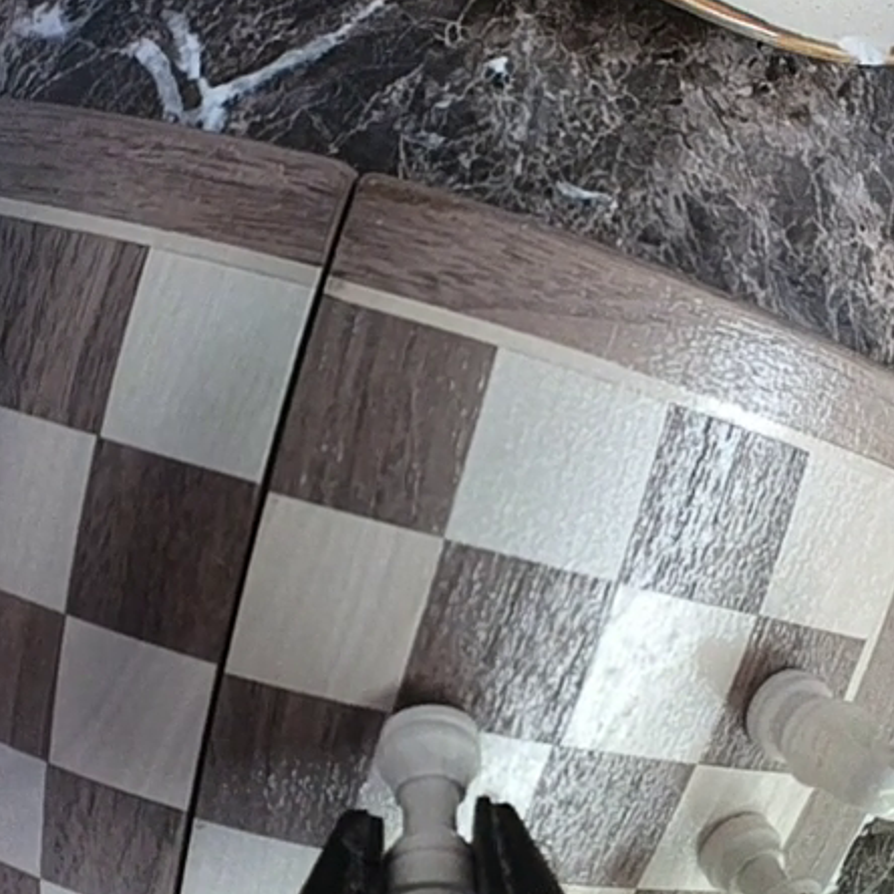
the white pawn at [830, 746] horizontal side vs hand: right
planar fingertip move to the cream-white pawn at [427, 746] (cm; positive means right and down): [+0.0, -0.8]
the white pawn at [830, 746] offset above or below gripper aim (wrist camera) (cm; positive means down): -0.9
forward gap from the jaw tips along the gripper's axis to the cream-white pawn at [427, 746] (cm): 1.1
